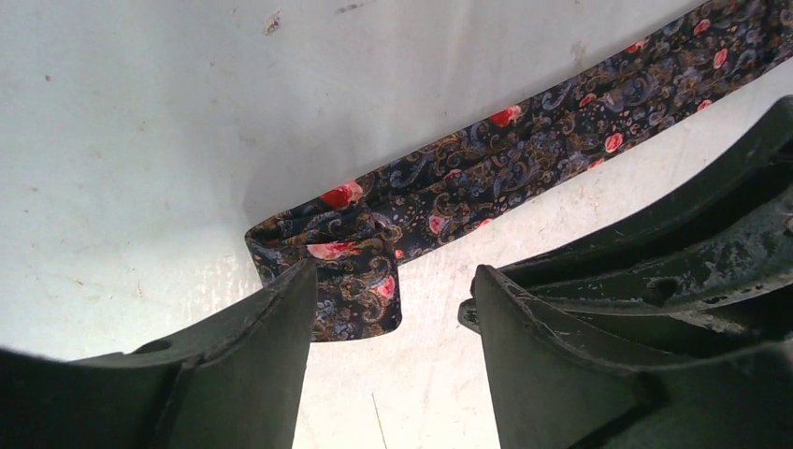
Estimate how much forward motion is left before the fingertips draw even with the fabric @ (433, 195). (Unit: inches)
=> The forward distance from the fingertips along the tool axis to the fabric @ (433, 195) is 1.8 in.
Figure out whether the fabric @ (433, 195) lies left or right of the hand.
=> To grasp the fabric @ (433, 195), the jaws have to slide right.
